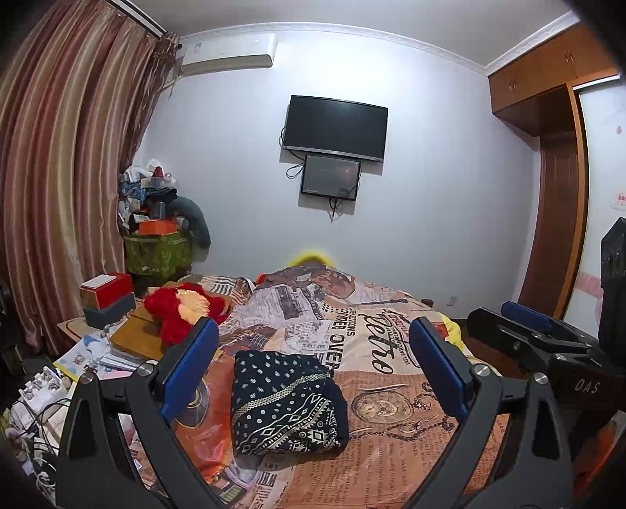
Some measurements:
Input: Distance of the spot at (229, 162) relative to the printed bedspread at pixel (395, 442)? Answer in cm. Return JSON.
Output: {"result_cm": 194}
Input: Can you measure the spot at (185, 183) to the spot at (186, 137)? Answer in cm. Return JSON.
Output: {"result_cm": 42}
